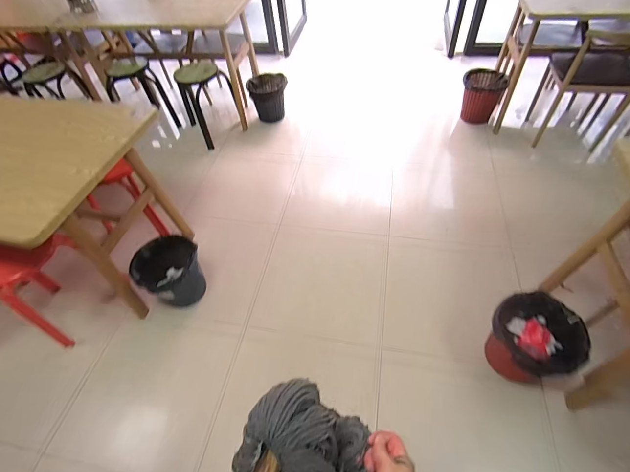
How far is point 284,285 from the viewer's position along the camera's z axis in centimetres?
149.6

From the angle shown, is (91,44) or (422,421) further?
(91,44)

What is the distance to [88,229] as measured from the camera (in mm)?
1601

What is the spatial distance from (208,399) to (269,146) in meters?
1.531

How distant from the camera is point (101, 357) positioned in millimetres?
1358

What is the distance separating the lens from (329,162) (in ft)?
7.283

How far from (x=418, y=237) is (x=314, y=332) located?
2.283 feet

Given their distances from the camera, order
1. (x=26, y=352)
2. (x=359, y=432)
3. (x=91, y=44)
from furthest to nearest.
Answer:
(x=91, y=44), (x=26, y=352), (x=359, y=432)

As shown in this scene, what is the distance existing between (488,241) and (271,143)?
1427mm

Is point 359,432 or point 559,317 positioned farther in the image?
point 559,317

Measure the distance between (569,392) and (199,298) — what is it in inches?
56.34

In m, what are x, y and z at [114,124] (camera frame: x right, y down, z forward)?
(-0.762, -0.423, 1.245)

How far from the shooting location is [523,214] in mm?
1482

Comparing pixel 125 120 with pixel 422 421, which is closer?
pixel 422 421

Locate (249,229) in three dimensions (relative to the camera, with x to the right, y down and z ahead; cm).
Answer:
(-33.8, -3.4, 169.9)

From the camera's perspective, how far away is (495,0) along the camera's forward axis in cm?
217.3

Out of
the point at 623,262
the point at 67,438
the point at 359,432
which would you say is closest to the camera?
the point at 359,432

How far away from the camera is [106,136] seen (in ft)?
3.843

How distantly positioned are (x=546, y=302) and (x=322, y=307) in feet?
2.695

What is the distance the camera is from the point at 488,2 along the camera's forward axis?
220.7 cm

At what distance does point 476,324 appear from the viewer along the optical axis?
1214 millimetres

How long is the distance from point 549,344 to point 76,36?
2.908 m

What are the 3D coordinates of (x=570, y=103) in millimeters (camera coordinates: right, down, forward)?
(1519, -789, 1948)
